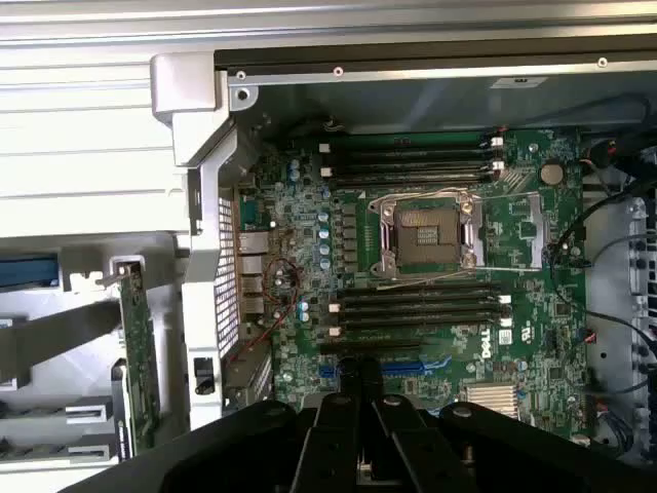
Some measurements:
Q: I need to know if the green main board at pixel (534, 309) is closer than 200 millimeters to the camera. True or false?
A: False.
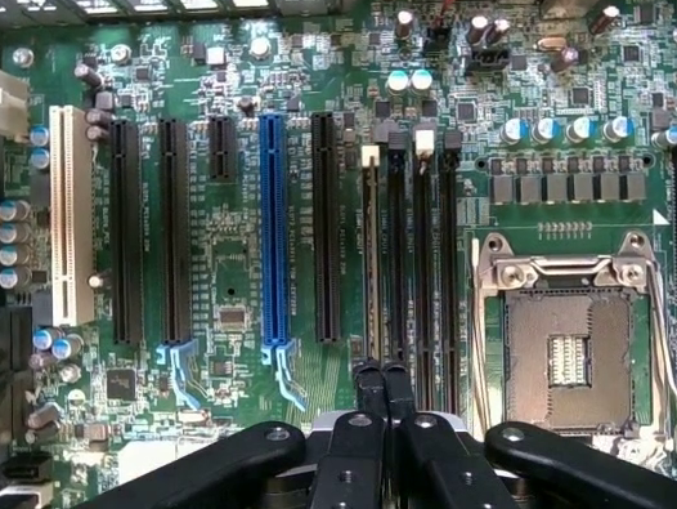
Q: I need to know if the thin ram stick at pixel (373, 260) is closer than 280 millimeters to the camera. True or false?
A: True.
